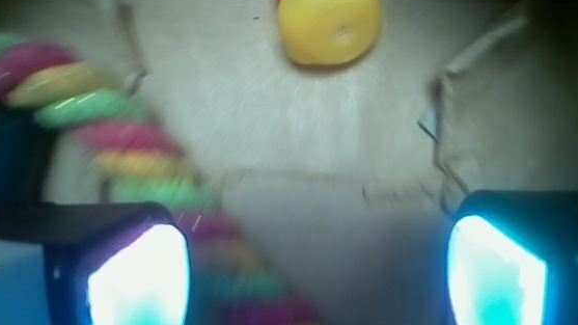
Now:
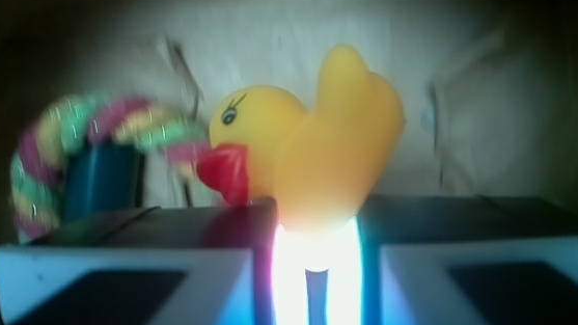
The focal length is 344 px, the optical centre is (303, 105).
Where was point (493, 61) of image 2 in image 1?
[502, 65]
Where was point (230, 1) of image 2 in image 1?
out of view
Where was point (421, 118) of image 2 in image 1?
[420, 124]
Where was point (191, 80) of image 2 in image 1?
[136, 49]
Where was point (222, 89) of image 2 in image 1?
[177, 67]
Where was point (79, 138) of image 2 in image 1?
out of view
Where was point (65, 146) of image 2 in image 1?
out of view
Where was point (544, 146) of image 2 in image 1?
[558, 168]
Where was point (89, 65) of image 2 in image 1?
[9, 19]
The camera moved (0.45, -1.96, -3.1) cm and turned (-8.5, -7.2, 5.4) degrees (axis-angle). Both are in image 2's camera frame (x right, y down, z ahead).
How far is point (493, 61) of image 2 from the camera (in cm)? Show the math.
In image 1: (502, 65)
Lens distortion: small
Without the rotation = (502, 65) rotated by (8.5, 7.2, -5.4) degrees = (565, -17)
Disparity in y = -17 - 61 = -78 px
Pixels from centre = -17 - 105 = -122 px
Depth = (focal length * move down - pixels from centre * move ahead) / disparity = (344 * (-1.96) - (-122) * (-3.1)) / (-78) = (-674.24 - 378.2) / (-78) = -1052.44 / (-78) = 13.5 cm
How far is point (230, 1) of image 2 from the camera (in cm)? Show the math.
In image 1: out of view, so can't triangulate
Depth by eye ~ 14.2 cm
